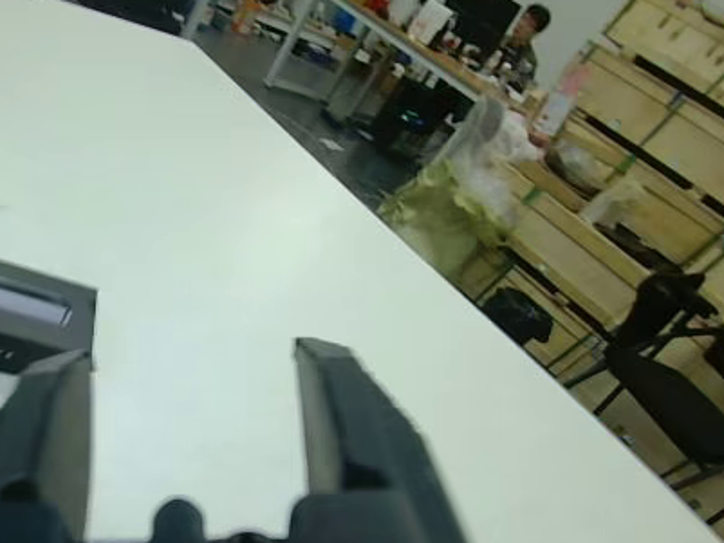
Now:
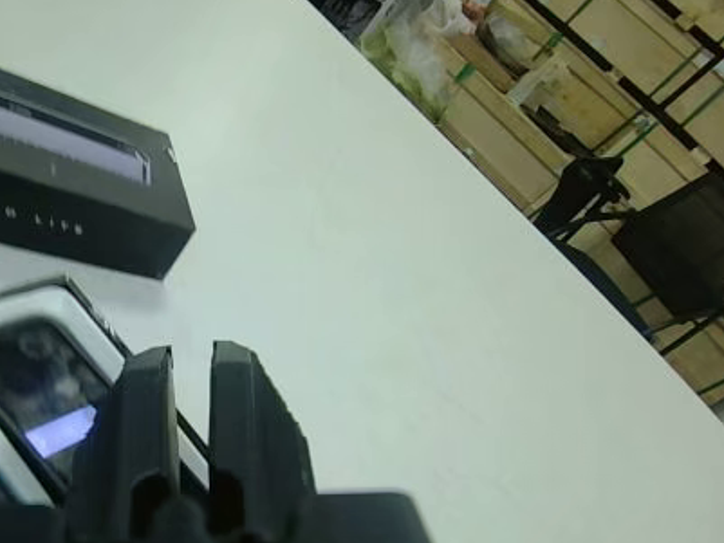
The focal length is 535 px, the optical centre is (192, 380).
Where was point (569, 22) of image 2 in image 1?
[642, 145]
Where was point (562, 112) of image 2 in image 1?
[642, 229]
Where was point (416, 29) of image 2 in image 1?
[479, 158]
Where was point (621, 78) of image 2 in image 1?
[704, 195]
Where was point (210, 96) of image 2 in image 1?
[178, 250]
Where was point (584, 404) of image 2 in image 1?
[510, 516]
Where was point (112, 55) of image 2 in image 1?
[99, 225]
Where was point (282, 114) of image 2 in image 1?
[246, 260]
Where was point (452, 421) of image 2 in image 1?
hidden
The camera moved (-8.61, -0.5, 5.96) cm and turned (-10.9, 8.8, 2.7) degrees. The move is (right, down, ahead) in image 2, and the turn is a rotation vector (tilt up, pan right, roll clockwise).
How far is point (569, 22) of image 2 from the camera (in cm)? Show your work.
Same point in image 1: (642, 145)
Lens distortion: too large to triangulate
Depth by eye: about 243.8 cm
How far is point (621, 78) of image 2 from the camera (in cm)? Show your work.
Same point in image 1: (704, 195)
Lens distortion: too large to triangulate
Depth by eye: about 234.7 cm
